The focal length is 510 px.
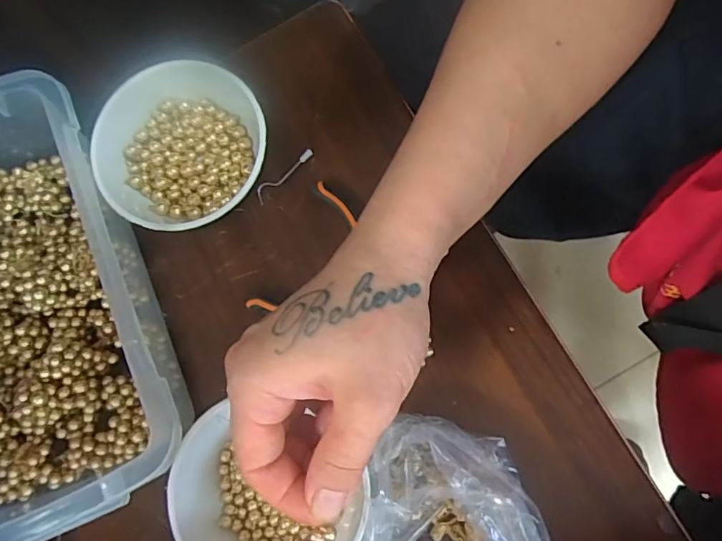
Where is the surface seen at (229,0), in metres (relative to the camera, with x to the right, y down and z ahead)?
(-0.162, -0.334, 0.632)

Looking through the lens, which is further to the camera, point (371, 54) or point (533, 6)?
point (371, 54)

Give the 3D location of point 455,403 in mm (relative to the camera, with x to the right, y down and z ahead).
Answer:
(62, 86, 332)

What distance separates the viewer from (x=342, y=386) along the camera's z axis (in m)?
0.191

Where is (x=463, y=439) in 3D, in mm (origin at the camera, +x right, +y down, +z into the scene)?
(60, 100, 303)

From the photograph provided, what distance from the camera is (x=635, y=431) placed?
2.404 ft

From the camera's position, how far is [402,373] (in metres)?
0.194

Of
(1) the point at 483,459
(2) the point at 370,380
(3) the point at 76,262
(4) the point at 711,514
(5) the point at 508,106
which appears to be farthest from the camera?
(4) the point at 711,514

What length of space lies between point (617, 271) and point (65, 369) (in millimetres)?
398

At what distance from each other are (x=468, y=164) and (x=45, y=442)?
0.311 m

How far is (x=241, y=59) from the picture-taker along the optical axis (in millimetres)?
381

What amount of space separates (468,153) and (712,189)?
240mm

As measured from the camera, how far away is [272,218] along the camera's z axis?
36.6 cm

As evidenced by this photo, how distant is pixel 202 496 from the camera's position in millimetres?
313

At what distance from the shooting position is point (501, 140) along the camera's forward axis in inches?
8.75

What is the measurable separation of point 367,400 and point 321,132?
24.2 cm

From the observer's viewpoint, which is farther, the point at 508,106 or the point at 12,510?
the point at 12,510

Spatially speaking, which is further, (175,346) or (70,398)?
(175,346)

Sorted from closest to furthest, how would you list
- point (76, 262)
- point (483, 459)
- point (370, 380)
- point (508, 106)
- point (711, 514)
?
point (370, 380)
point (508, 106)
point (483, 459)
point (76, 262)
point (711, 514)

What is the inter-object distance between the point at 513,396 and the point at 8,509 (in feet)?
1.081

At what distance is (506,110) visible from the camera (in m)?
0.222

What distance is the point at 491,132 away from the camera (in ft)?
0.724

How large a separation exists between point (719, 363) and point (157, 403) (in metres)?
0.428
